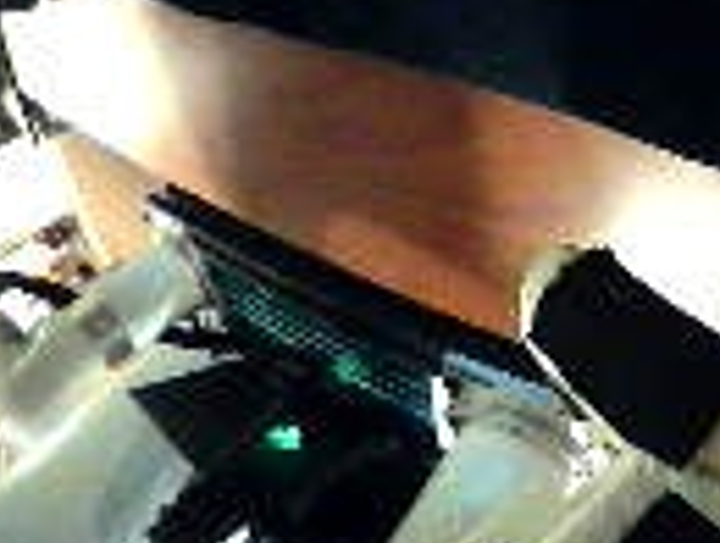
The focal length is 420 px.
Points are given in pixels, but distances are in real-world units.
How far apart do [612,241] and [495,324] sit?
0.065 m

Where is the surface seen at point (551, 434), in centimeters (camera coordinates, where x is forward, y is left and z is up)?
(26.9, -12.6, -11.9)

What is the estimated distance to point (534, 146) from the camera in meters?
0.101

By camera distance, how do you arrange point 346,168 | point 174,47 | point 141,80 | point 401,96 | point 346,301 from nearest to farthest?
point 401,96
point 346,168
point 174,47
point 141,80
point 346,301

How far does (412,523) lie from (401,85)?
0.273 metres

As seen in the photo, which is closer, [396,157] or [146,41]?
[396,157]

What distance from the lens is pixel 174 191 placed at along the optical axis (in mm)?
555

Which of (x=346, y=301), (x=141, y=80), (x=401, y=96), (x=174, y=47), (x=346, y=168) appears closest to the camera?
(x=401, y=96)

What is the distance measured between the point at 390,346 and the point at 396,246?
0.193 metres

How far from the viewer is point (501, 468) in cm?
26.8

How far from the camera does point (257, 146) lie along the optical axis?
189mm

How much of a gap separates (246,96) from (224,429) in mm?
451

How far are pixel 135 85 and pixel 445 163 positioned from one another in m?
0.232

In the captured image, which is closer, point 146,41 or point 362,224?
point 362,224

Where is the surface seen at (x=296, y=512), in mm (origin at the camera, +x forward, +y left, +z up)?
(414, 71, -247)

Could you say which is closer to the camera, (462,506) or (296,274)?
(462,506)

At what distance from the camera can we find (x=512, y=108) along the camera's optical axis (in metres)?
0.097

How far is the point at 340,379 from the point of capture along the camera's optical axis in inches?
18.54

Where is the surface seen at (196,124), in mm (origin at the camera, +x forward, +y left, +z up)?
(217, 92, 76)

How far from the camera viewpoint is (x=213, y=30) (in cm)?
16.0

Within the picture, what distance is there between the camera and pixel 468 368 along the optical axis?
28.9 cm

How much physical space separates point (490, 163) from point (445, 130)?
0.017 m

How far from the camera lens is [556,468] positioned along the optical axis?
0.879ft
